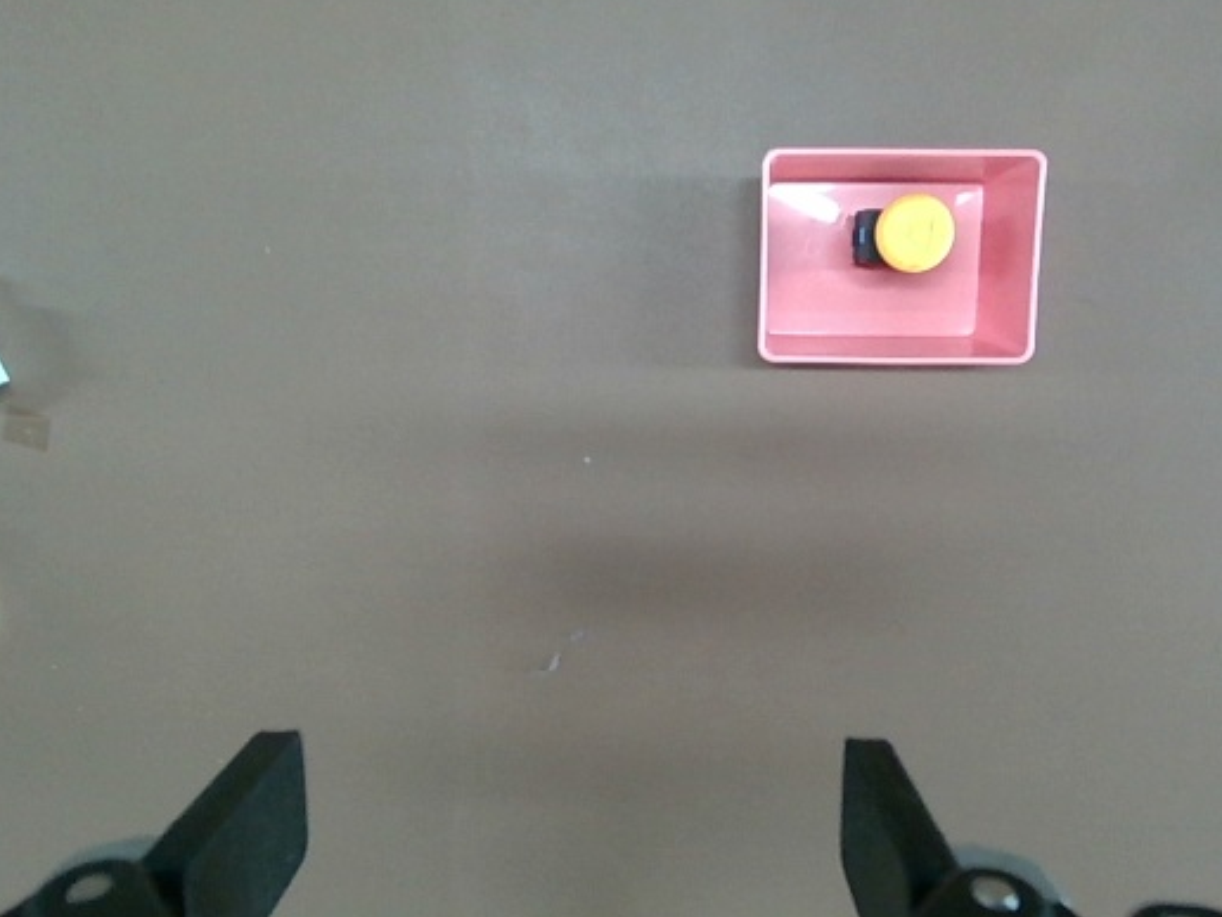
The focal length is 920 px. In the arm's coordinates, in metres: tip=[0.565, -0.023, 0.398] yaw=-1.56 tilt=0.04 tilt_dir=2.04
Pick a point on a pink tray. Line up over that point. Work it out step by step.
Pink tray: at (830, 311)
Where the gripper would land: (644, 436)
Offset right in the picture ≈ 0.111 m
Offset up in the picture ≈ 0.075 m
Picture right, in the arm's axes = (cos(yaw), sin(yaw)) = (cos(-1.56), sin(-1.56)) = (0.011, -1.000)
Picture up, in the arm's axes = (-sin(yaw), cos(yaw)) = (1.000, 0.011)
Move = offset right × picture right + offset up × picture up = 0.111 × (0.011, -1.000) + 0.075 × (1.000, 0.011) = (0.076, -0.110) m
Goal = tip + move = (0.565, -0.023) + (0.076, -0.110) = (0.641, -0.133) m
Distance to move = √(0.076² + (-0.110)²) = 0.134 m
Lined up to begin with (within 0.02 m)? 0.134 ≥ 0.02, so no
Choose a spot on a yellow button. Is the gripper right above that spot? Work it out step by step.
Yellow button: at (912, 233)
Where the gripper would land: (644, 436)
Offset right in the picture ≈ 0.138 m
Offset up in the picture ≈ 0.115 m
Picture right, in the arm's axes = (cos(yaw), sin(yaw)) = (cos(-1.56), sin(-1.56)) = (0.011, -1.000)
Picture up, in the arm's axes = (-sin(yaw), cos(yaw)) = (1.000, 0.011)
Move = offset right × picture right + offset up × picture up = 0.138 × (0.011, -1.000) + 0.115 × (1.000, 0.011) = (0.117, -0.137) m
Goal = tip + move = (0.565, -0.023) + (0.117, -0.137) = (0.682, -0.160) m
Distance to move = √(0.117² + (-0.137)²) = 0.180 m
Lined up (within 0.02 m)? 0.180 ≥ 0.02, so no
